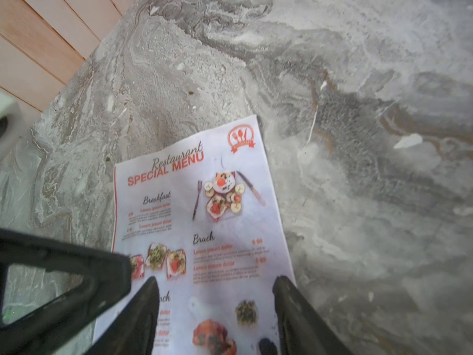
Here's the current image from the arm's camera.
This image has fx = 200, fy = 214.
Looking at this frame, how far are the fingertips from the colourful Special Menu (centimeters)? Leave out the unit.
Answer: 4.9
